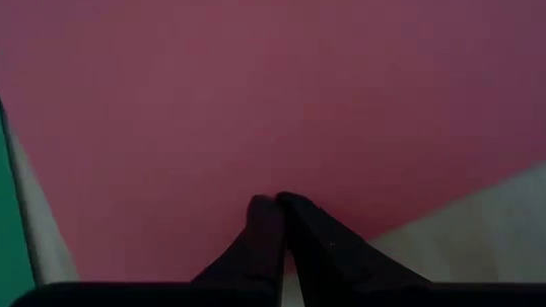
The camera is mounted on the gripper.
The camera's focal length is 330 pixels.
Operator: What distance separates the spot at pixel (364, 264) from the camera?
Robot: Roughly 6.3 cm.
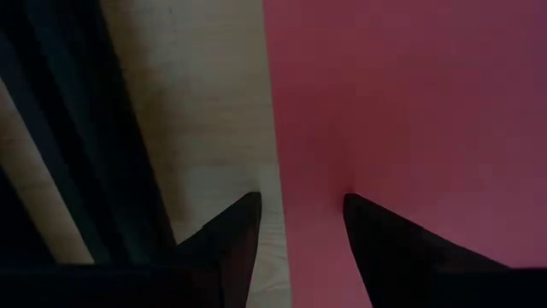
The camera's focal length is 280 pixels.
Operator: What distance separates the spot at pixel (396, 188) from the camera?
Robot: Roughly 10.5 cm.
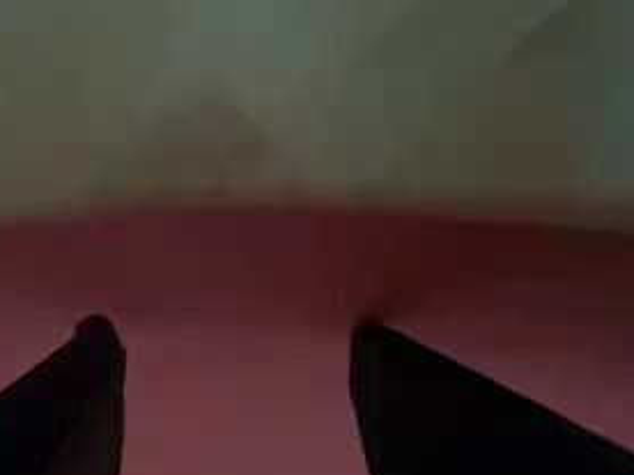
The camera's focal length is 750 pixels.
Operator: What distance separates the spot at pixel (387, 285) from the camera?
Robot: Roughly 19.3 cm.
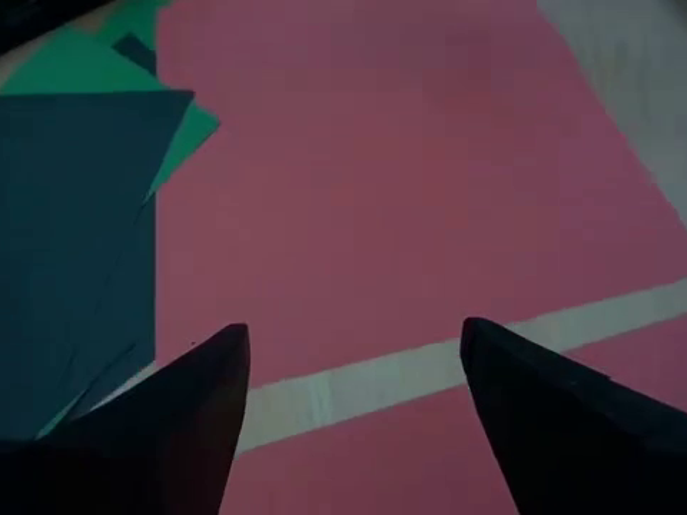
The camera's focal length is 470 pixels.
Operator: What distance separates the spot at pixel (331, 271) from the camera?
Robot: Roughly 21.6 cm.
